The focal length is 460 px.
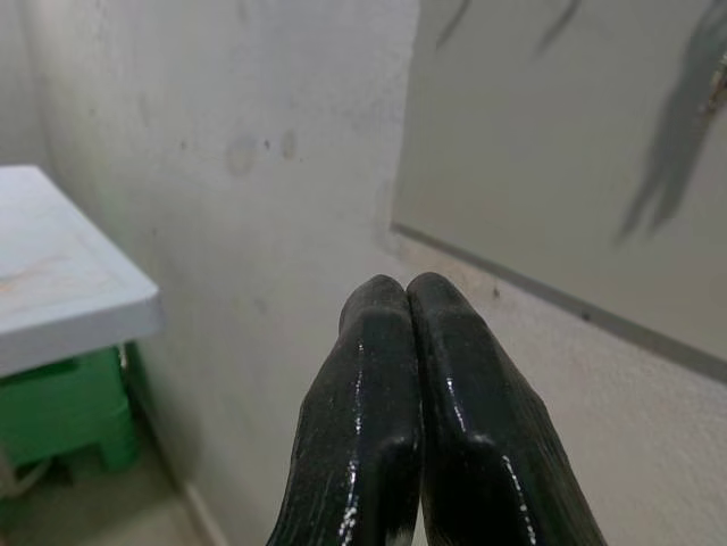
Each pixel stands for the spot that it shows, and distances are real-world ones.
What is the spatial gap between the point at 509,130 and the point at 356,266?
18.3 centimetres

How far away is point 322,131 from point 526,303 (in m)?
0.228

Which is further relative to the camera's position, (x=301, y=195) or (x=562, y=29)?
(x=301, y=195)

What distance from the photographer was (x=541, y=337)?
0.265 meters

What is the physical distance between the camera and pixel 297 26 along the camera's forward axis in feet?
1.291

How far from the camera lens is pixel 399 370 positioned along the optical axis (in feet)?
0.213

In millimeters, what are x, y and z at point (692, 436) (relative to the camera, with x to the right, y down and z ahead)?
(153, 78, 214)

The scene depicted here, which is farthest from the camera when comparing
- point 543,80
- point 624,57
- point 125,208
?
point 125,208

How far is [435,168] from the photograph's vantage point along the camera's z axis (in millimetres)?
300

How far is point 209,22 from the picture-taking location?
1.721 feet

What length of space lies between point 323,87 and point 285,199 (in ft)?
0.415

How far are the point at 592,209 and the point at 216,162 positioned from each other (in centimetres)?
48.4

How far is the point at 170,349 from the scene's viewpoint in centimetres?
94.1

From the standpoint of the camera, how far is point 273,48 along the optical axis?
0.431m

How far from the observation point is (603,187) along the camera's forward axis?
21.8 centimetres

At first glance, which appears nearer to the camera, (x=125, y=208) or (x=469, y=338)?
(x=469, y=338)

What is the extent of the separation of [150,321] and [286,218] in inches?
7.37

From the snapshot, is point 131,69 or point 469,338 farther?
point 131,69

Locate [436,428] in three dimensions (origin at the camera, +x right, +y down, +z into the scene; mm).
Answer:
(10, 21, 62)

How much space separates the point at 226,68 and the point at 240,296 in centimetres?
27.9

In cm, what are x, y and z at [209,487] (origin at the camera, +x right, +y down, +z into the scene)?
(-31.2, 44.0, 92.5)

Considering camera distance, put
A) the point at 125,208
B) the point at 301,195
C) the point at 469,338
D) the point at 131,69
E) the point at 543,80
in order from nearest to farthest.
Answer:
the point at 469,338 < the point at 543,80 < the point at 301,195 < the point at 131,69 < the point at 125,208

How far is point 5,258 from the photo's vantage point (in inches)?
22.09
